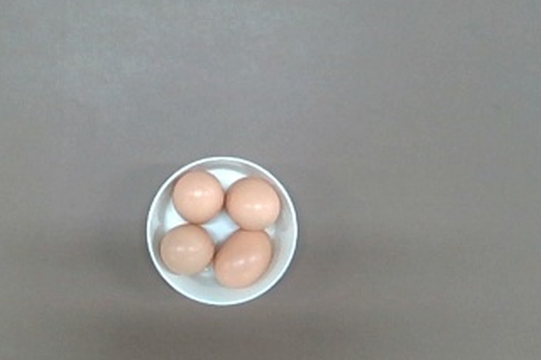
Standing equally far from each, which of the brown egg @ x=242, y=262 or the white bowl @ x=200, y=288 would call for the shorter focal length to fill the shot? -> The white bowl
Suppose you set the white bowl @ x=200, y=288 and the brown egg @ x=242, y=262 one over the other. Which one could fully conceal the other beneath it, the white bowl @ x=200, y=288 or the brown egg @ x=242, y=262? -> The white bowl
